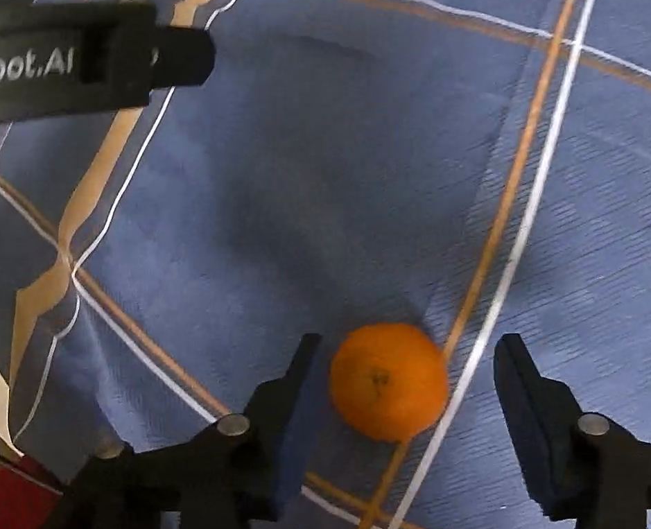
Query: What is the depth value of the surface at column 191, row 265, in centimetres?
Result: 19.0
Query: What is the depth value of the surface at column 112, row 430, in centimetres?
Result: 18.9
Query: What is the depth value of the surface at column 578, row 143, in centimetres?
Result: 13.9
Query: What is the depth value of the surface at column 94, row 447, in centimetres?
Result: 19.2
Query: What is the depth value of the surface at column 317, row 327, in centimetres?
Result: 16.2
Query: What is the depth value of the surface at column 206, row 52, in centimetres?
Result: 12.1
